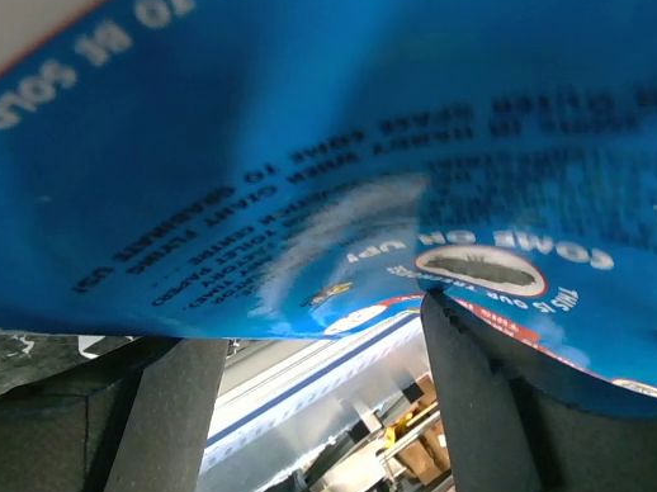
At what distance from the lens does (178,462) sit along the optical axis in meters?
0.106

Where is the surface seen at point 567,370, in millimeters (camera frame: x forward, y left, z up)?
(83, -40, -21)

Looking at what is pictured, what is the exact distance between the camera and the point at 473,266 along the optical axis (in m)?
0.111

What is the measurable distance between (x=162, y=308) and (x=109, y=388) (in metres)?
0.025

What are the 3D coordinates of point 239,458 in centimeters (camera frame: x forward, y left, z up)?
(38.2, 6.8, -16.3)

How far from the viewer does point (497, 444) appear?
88 mm

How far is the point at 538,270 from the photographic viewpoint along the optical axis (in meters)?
0.099

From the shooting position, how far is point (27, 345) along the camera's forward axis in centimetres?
11.1

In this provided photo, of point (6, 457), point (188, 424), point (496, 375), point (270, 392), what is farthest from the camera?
point (270, 392)

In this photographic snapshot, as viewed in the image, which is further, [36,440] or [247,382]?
[247,382]

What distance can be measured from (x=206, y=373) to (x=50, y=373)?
39mm

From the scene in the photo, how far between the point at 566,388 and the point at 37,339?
10.8 centimetres

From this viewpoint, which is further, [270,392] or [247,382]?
[270,392]

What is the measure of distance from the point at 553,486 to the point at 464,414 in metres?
0.040

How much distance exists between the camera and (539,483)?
7.1cm

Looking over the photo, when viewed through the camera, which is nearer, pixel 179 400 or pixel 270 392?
pixel 179 400

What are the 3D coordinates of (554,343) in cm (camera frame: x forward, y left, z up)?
(12.5, -5.7, -2.5)

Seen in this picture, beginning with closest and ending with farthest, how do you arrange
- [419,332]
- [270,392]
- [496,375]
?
[496,375], [270,392], [419,332]

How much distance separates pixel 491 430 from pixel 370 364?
0.324 meters

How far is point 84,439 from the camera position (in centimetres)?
6.5

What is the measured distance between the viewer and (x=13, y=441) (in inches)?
2.02

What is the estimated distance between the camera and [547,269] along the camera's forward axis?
0.319ft
